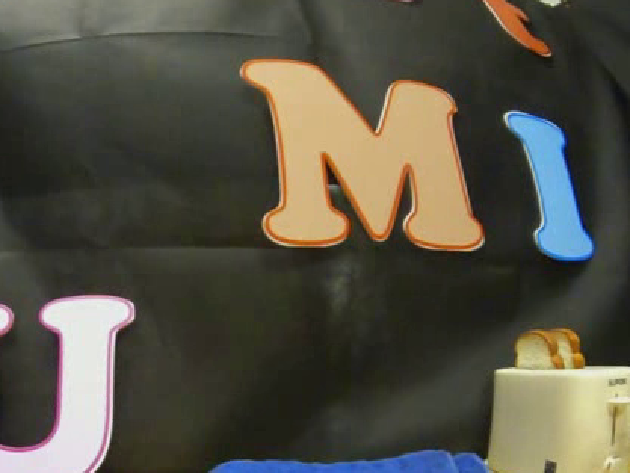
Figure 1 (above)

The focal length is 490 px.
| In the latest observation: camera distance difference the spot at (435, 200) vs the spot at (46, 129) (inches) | 6 |
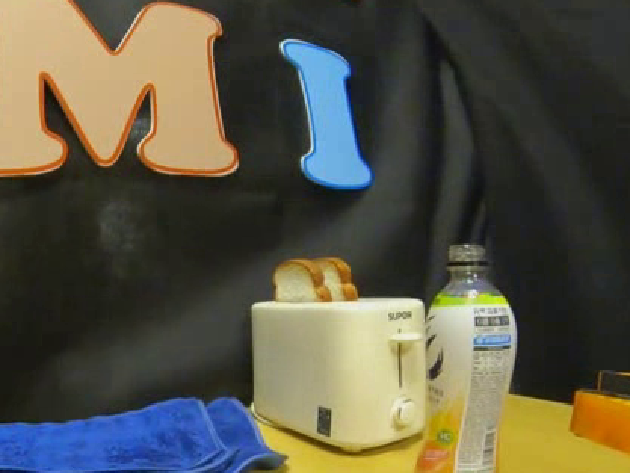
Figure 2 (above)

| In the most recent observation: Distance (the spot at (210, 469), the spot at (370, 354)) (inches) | 7 |
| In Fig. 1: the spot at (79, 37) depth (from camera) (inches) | 26 |
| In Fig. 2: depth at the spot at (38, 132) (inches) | 17 |
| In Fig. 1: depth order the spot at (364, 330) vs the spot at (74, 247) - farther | spot at (364, 330) |
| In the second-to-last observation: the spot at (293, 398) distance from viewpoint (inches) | 24 |
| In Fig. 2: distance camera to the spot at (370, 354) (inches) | 16 |
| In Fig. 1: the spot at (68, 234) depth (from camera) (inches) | 22 |
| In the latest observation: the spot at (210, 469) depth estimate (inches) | 13 |
